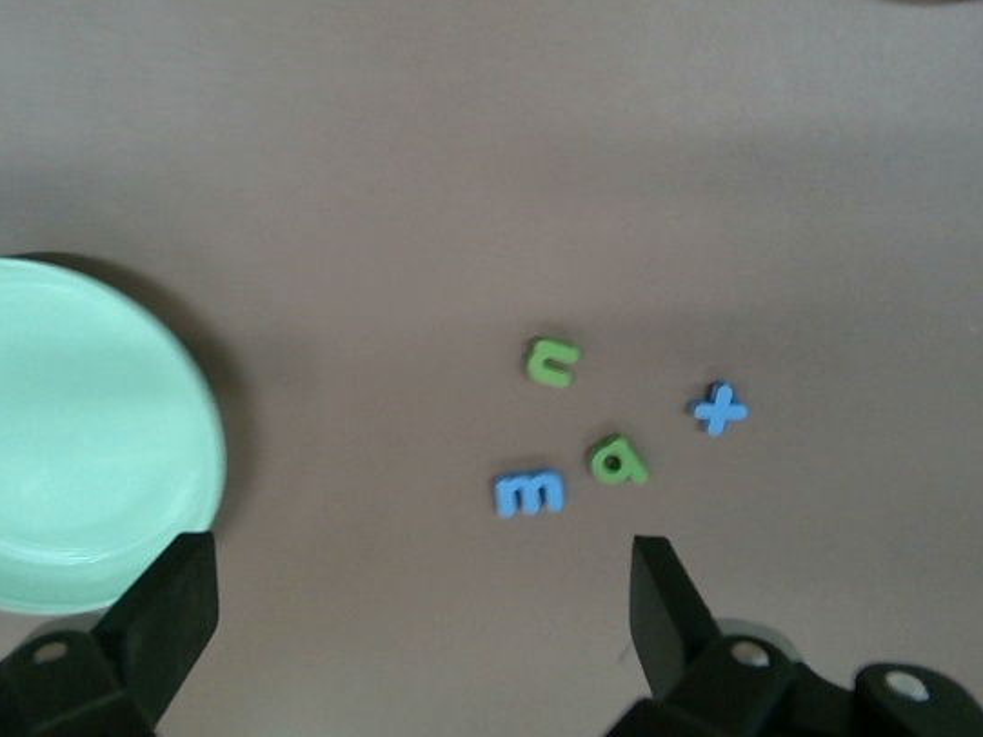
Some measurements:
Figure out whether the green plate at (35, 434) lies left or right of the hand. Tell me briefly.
Confirmed: left.
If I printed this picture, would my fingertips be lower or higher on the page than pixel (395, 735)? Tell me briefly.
The fingertips are higher in the picture.
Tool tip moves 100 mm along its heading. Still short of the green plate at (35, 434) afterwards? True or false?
true
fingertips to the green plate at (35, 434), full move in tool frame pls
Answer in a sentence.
It's 222 mm to the left, 24 mm down and 210 mm forward in the gripper's frame.
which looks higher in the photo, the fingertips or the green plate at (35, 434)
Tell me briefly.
The green plate at (35, 434) is higher in the photo.
